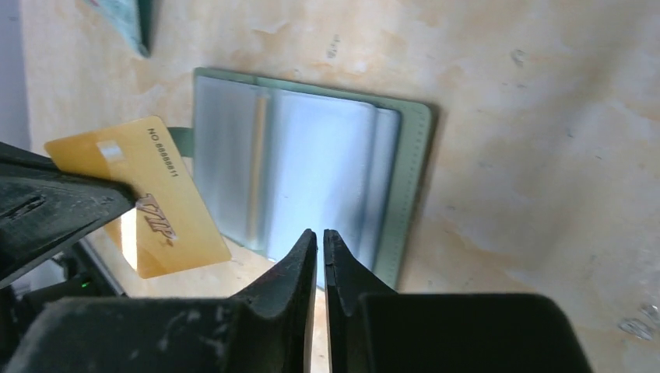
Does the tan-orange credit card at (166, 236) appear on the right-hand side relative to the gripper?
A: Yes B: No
B
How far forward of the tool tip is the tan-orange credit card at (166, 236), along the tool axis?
12 mm
